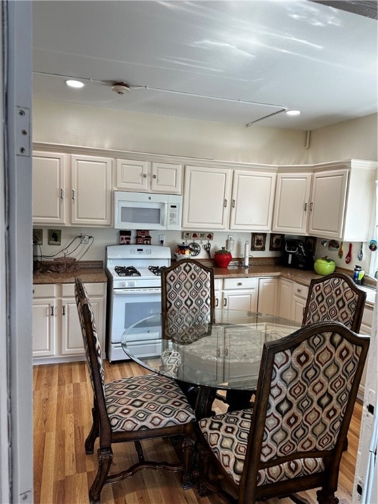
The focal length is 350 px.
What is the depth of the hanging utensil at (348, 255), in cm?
370.9
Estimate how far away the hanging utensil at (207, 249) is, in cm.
421.5
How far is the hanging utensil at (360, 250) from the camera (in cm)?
357.0
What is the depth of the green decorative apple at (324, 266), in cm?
387.3
